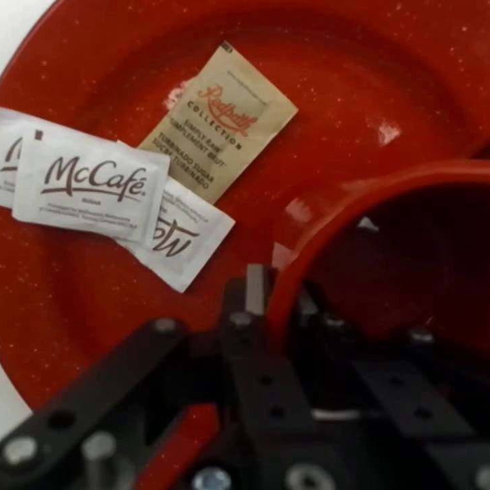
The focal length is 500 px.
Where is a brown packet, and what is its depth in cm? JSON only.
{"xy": [223, 130], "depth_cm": 21.7}
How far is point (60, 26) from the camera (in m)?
0.20
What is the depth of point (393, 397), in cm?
9.4
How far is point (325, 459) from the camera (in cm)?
7.6
